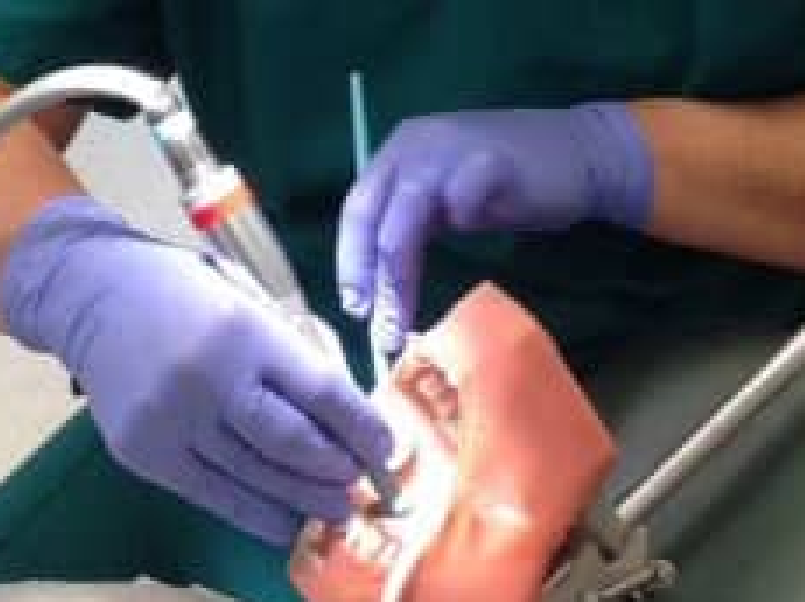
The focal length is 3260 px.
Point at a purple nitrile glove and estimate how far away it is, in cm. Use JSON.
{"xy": [190, 372], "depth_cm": 144.6}
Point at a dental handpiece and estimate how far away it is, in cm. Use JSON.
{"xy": [246, 236], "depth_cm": 140.6}
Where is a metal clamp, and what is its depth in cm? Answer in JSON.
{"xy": [624, 530], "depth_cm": 137.3}
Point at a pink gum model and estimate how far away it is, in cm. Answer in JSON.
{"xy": [498, 481], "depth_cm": 132.0}
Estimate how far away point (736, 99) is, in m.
1.675
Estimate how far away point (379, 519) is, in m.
1.392
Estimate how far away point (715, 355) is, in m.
1.587
